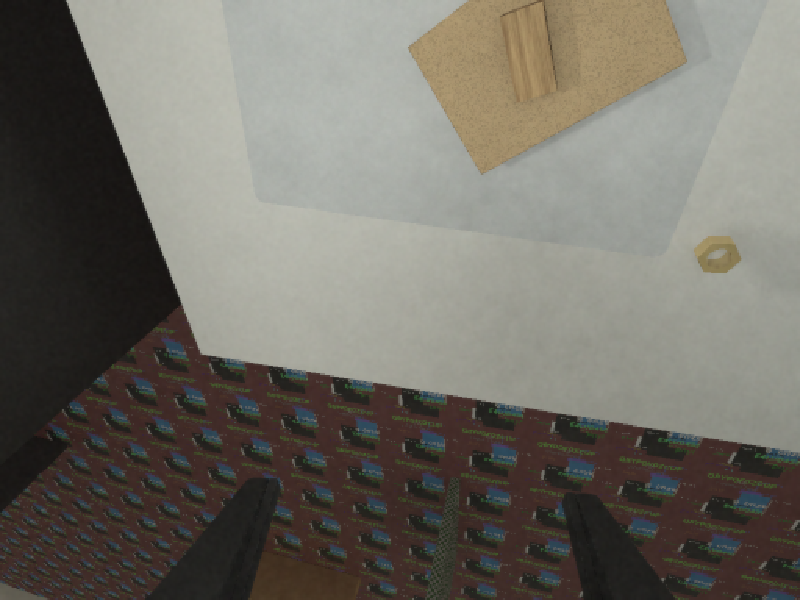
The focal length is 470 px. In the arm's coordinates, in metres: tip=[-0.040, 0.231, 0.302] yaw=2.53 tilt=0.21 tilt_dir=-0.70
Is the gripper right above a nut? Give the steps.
Nut: at (722, 261)
Spot straight below the gripper: (507, 156)
Gap right in the image ≈ 0.173 m
Gap up in the image ≈ -0.081 m
Image right, in the arm's axes = (cos(yaw), sin(yaw)) = (cos(2.53), sin(2.53)) = (-0.819, 0.574)
Image up, in the arm's axes = (-sin(yaw), cos(yaw)) = (-0.574, -0.819)
Move = gap right × image right + gap up × image up = 0.173 × (-0.819, 0.574) + (-0.081) × (-0.574, -0.819) = (-0.095, 0.166) m
Goal = tip + move = (-0.040, 0.231) + (-0.095, 0.166) = (-0.135, 0.397) m
Distance to move = √((-0.095)² + 0.166²) = 0.191 m
Lined up (within 0.02 m)? 0.191 ≥ 0.02, so no
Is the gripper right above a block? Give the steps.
Block: at (528, 50)
Spot straight below the gripper: (507, 156)
Gap right in the image ≈ 0.006 m
Gap up in the image ≈ 0.070 m
Image right, in the arm's axes = (cos(yaw), sin(yaw)) = (cos(2.53), sin(2.53)) = (-0.819, 0.574)
Image up, in the arm's axes = (-sin(yaw), cos(yaw)) = (-0.574, -0.819)
Move = gap right × image right + gap up × image up = 0.006 × (-0.819, 0.574) + 0.070 × (-0.574, -0.819) = (-0.045, -0.054) m
Goal = tip + move = (-0.040, 0.231) + (-0.045, -0.054) = (-0.085, 0.177) m
Distance to move = √((-0.045)² + (-0.054)²) = 0.070 m
Lined up (within 0.02 m)? 0.070 ≥ 0.02, so no
